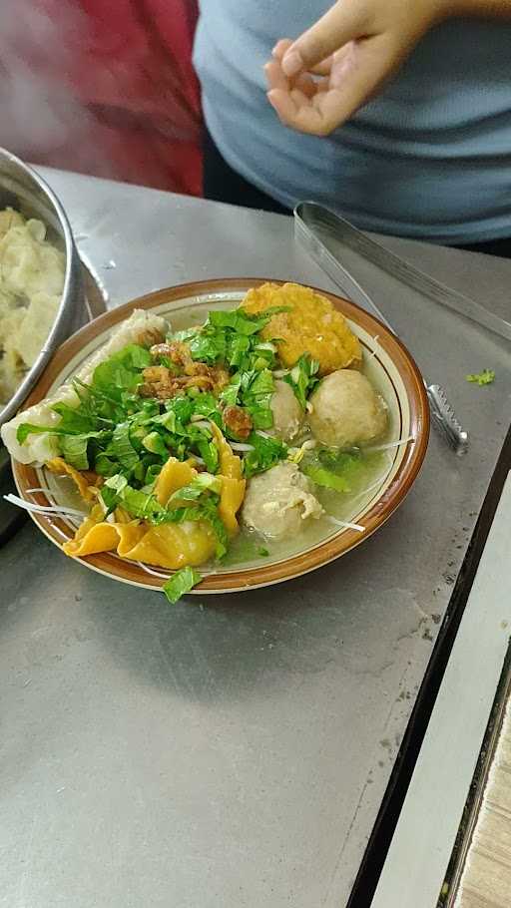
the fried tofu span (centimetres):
6.4
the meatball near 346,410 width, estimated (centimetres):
3.8
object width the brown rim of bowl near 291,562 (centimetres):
18.5
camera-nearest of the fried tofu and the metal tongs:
fried tofu
